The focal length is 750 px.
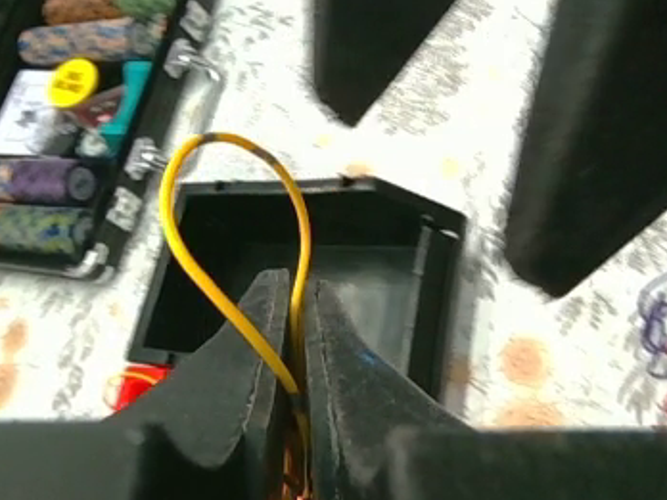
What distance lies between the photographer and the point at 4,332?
2.013 feet

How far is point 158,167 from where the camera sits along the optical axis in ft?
1.960

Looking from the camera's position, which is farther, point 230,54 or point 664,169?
point 230,54

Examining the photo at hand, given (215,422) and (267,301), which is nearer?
(215,422)

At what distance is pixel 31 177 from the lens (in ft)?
1.995

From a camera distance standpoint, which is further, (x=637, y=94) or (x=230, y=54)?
(x=230, y=54)

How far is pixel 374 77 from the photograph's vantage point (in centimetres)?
14.1

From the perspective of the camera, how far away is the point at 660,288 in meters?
0.417

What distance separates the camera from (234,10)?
655 millimetres

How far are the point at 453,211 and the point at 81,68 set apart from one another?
395 millimetres

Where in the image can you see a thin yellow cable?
(213,288)

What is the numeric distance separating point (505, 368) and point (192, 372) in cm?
36.2

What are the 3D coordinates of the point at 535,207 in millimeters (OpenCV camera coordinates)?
(24, -5, 89)

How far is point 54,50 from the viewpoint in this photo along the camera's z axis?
0.680 m

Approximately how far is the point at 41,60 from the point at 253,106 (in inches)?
9.51

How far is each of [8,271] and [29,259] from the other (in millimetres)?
67

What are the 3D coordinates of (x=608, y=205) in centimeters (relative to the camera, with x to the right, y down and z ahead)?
(3.2, -0.5, 9.0)

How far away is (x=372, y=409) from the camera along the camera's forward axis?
83mm
